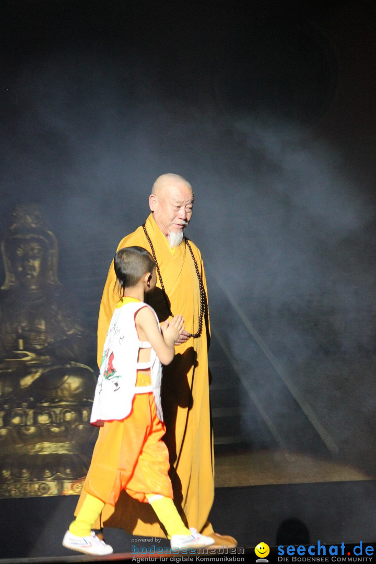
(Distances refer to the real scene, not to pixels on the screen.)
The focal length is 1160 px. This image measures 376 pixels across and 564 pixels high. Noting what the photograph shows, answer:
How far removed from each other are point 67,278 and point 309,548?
25.8ft

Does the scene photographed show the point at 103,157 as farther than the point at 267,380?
Yes

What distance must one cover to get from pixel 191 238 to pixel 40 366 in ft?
18.0

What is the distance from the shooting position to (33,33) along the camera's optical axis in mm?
11562

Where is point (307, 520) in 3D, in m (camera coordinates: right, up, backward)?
(0.56, -1.11, -5.40)

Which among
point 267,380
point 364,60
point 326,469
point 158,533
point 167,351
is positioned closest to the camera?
point 167,351

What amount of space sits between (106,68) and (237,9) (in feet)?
5.09

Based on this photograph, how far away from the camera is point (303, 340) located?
11805 millimetres

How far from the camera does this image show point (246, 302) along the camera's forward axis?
41.1ft

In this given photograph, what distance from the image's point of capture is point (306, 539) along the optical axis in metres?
5.06

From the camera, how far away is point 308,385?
35.3ft

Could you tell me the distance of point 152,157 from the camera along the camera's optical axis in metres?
12.9

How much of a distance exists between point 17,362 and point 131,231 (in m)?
5.13

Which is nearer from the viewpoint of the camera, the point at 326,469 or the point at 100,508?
the point at 100,508

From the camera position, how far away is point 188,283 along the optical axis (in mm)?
5234

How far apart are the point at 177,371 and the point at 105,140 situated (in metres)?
7.76

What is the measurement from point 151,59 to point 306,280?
299cm

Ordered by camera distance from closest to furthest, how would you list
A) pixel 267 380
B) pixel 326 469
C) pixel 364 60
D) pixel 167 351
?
pixel 167 351 → pixel 326 469 → pixel 267 380 → pixel 364 60

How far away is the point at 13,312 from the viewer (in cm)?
897

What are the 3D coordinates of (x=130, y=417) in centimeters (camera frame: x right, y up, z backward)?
(-21, -50, -431)

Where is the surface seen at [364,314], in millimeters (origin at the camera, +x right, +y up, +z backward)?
(1841, -334, -12062)

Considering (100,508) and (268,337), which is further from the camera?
(268,337)

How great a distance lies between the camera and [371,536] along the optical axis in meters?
5.05
